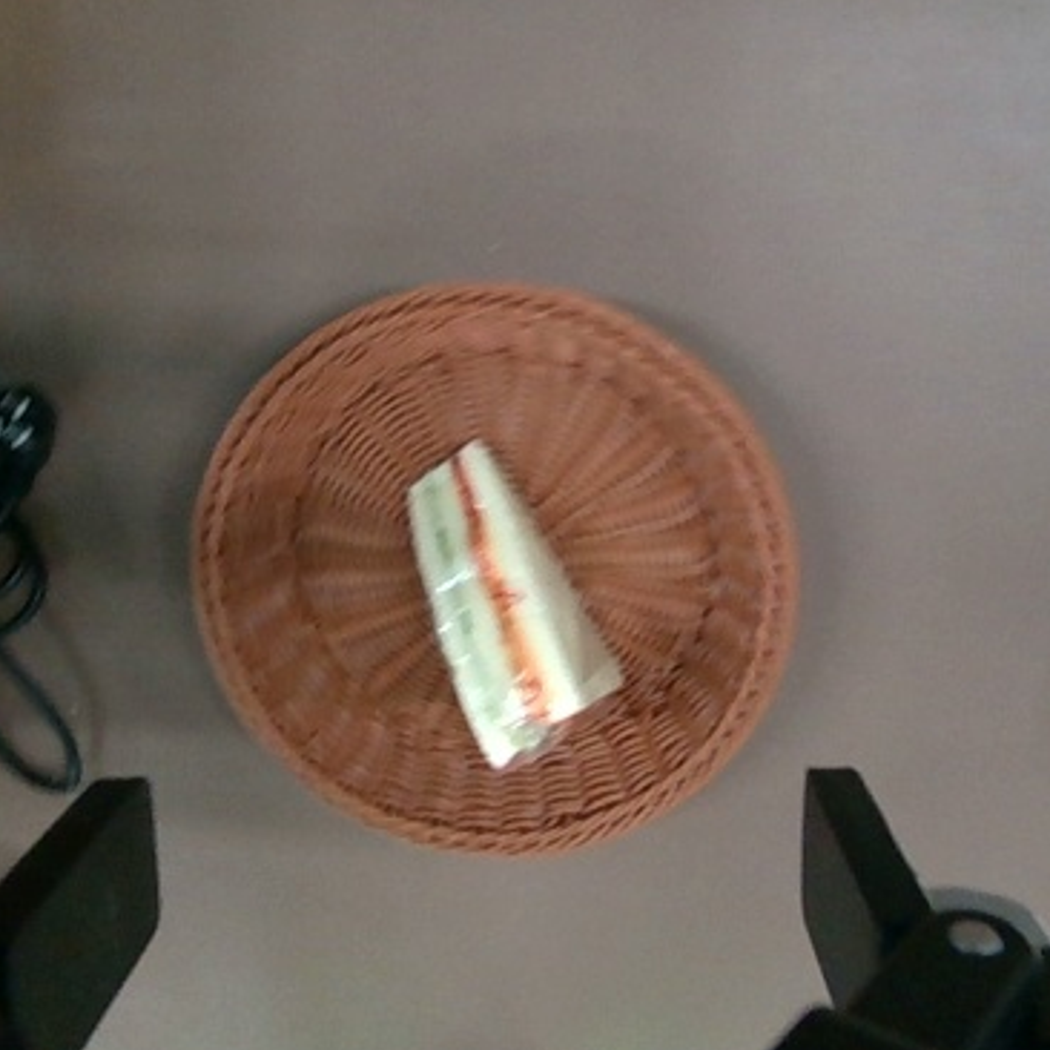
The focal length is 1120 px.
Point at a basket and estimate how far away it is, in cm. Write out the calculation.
Location: (302, 575)
Edges: (193, 570), (796, 570)
Size in pixels = 796 - 193 = 603 px
Physical size: about 29.0 cm
Depth = focal length * physical size / size in pixels = 1120 * 29.0 / 603 = 53.9 cm
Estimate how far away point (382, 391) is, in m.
0.558
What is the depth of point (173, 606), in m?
0.599
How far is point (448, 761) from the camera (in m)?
0.592
